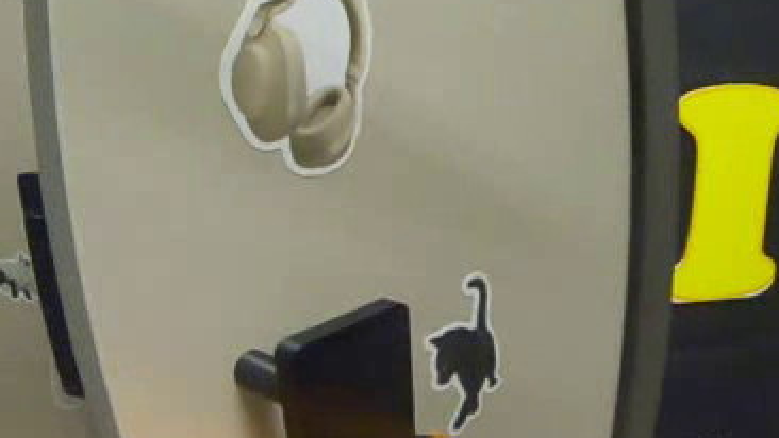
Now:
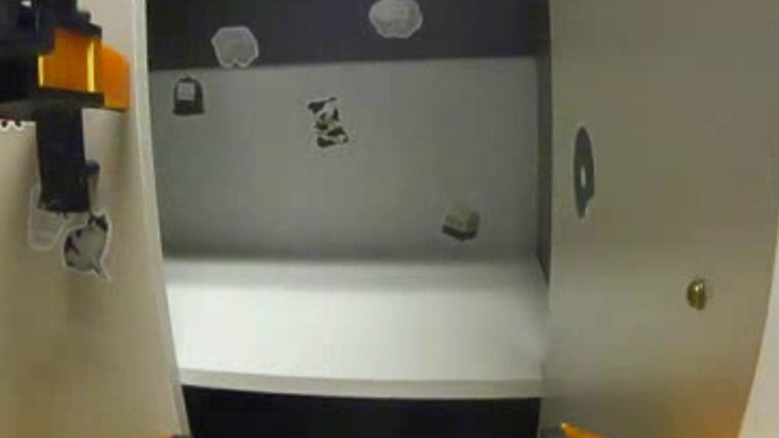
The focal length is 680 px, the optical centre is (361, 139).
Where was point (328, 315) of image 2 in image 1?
hidden
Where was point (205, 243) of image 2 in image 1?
hidden
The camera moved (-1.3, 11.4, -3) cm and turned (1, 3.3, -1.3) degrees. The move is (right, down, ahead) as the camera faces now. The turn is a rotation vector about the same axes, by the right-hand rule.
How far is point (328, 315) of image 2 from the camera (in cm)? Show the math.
Same point in image 1: hidden, so can't triangulate
Depth ≈ 49.3 cm
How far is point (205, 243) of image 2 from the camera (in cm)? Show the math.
Same point in image 1: hidden, so can't triangulate
Depth ≈ 68.8 cm
